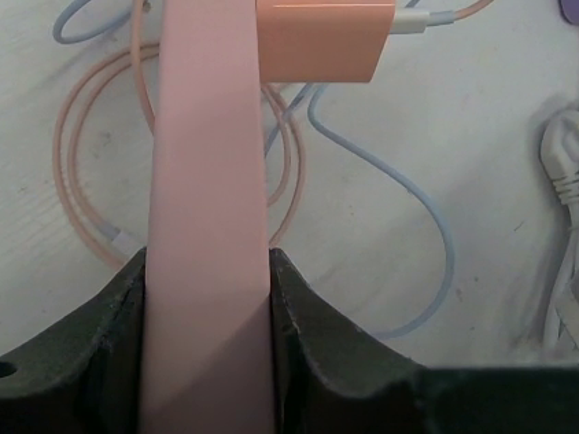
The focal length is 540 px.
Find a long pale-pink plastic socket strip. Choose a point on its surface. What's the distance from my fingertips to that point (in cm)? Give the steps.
Where the fingertips would meet: pixel (215, 255), depth ≈ 14.8 cm
Long pale-pink plastic socket strip: pixel (206, 422), depth ≈ 10.2 cm
Ahead = object depth - fingertip depth = 10.2 - 14.8 = -4.6 cm
Right of the fingertips ≈ 0.1 cm
Down from the fingertips ≈ 2.4 cm
Total distance = √(ahead² + right² + down²) = √((-4.6)² + 0.1² + 2.4²) = 5.2 cm
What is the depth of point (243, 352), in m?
0.106
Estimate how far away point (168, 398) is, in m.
0.102
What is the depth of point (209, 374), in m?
0.104
